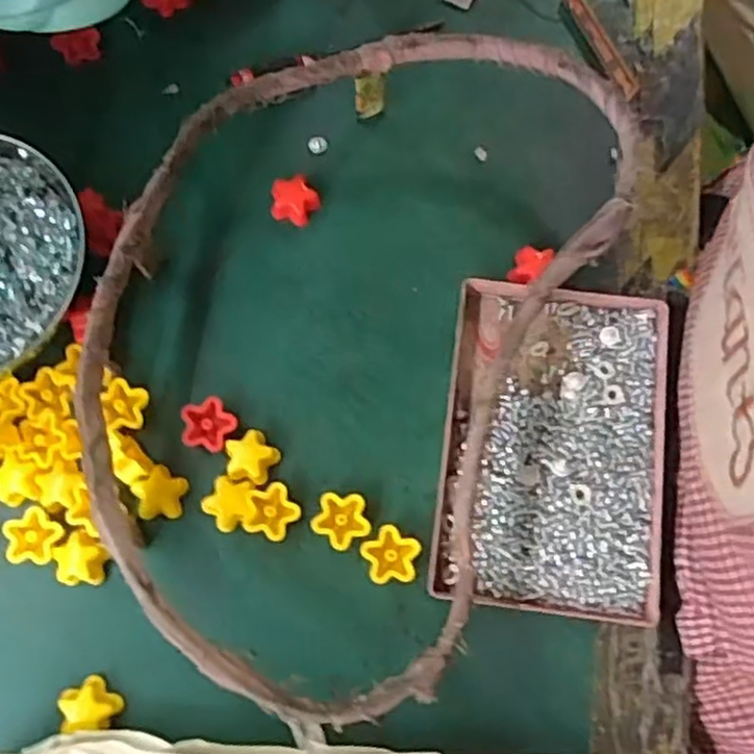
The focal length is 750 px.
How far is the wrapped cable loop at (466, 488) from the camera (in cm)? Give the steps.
Endpoints: (498, 34), (235, 694)
Real span ≈ 32.5 cm
Apparent span = √((498 - 235)² + (694 - 34)²) = 710 px
Distance from the camera = focal length · real span / apparent span = 750 · 32.5 / 710 = 34.3 cm
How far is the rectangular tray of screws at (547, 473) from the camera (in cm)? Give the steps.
Endpoints: (563, 289), (563, 616)
Real span ≈ 16.2 cm
Apparent span = 616 - 289 = 327 px
Distance from the camera = focal length · real span / apparent span = 750 · 16.2 / 327 = 37.2 cm
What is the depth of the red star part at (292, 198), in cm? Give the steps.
Endpoints: (298, 174), (298, 228)
Real span ≈ 2.9 cm
Apparent span = 228 - 174 = 54 px
Distance from the camera = focal length · real span / apparent span = 750 · 2.9 / 54 = 40.3 cm
